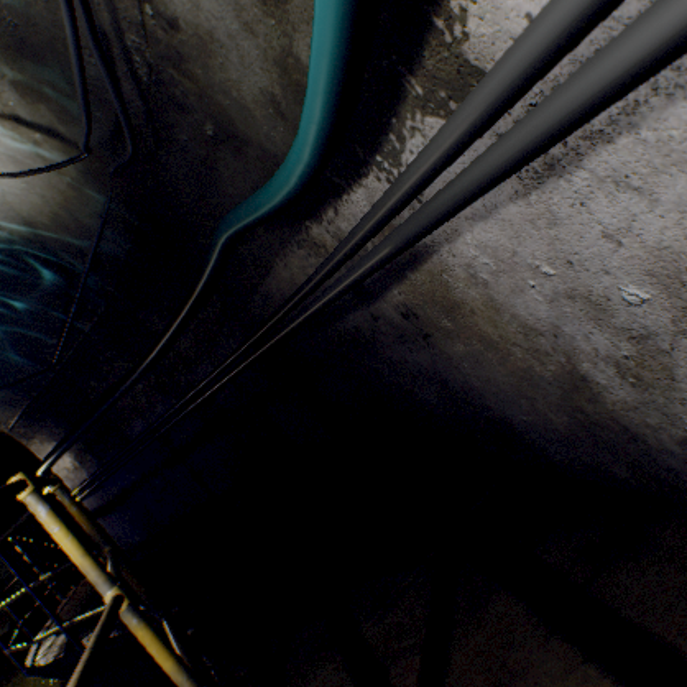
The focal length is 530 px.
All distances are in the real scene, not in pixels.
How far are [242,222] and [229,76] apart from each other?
67 centimetres

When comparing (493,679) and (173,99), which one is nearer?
(493,679)

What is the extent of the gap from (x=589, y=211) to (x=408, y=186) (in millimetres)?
408

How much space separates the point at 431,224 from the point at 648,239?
48cm

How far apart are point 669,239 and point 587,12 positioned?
1.49 ft

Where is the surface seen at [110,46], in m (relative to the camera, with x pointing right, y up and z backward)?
(-0.97, 1.24, -2.08)

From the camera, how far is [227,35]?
150 centimetres

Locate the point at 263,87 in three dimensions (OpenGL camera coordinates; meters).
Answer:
(-0.25, 0.82, -1.60)

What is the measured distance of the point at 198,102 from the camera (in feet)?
6.78

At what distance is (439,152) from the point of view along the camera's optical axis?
3.30ft

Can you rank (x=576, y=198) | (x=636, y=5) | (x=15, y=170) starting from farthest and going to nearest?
(x=15, y=170) → (x=576, y=198) → (x=636, y=5)

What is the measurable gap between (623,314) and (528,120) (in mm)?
532

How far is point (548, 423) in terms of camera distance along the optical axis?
178 cm

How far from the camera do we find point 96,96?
2.44 meters

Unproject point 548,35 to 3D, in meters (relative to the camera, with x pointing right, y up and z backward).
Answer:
(0.27, 0.40, -0.63)

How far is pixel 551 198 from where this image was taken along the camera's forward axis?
3.35ft

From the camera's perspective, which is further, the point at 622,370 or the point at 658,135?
the point at 622,370

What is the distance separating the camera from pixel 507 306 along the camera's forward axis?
57.3 inches

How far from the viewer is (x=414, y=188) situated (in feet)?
3.92

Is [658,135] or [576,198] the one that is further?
[576,198]

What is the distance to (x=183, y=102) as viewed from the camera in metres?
2.14

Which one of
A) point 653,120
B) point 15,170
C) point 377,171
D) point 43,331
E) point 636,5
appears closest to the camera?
point 636,5

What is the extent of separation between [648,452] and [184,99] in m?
2.10
